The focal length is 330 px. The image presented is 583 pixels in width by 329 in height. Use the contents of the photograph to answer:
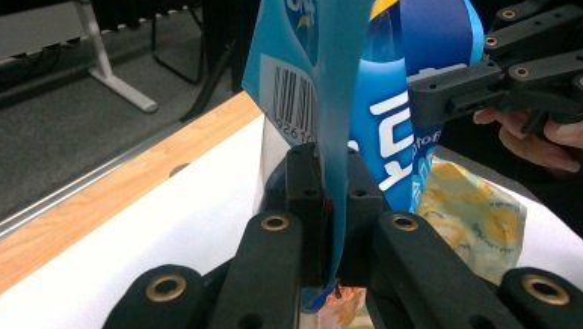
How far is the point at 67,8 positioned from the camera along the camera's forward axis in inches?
54.80

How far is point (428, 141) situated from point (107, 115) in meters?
1.609

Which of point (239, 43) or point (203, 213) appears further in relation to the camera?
point (239, 43)

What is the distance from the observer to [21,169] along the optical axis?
3.972ft

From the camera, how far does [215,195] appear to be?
1.385ft

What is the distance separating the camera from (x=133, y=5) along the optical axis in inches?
80.65

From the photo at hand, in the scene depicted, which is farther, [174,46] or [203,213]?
[174,46]

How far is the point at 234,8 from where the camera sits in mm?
1342

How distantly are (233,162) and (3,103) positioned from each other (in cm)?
159.8

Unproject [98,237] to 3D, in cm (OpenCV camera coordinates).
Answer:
(-21.4, 8.2, 36.3)

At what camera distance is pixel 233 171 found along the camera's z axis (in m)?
0.455

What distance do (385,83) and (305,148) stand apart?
33 mm

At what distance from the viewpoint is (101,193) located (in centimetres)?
43.1

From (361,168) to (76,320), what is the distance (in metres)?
0.335

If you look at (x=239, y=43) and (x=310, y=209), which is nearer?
(x=310, y=209)

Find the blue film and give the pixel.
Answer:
[331,169]

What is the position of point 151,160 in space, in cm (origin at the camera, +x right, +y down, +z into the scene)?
(-20.6, -0.6, 48.2)

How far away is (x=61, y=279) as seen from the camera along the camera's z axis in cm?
32.6
